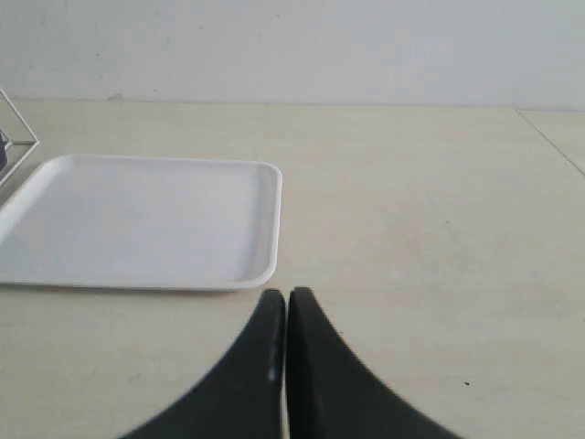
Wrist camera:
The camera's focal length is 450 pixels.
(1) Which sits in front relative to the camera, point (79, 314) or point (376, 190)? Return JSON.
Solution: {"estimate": "point (79, 314)"}
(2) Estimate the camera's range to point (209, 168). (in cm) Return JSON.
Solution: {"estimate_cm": 51}
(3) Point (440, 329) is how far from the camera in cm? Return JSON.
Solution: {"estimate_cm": 34}
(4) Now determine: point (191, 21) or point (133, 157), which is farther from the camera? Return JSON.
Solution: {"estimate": "point (191, 21)"}
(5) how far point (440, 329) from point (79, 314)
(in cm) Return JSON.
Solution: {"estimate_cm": 27}
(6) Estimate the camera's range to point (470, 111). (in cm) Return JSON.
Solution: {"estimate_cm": 68}
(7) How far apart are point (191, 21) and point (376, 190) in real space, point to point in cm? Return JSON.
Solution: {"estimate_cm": 34}
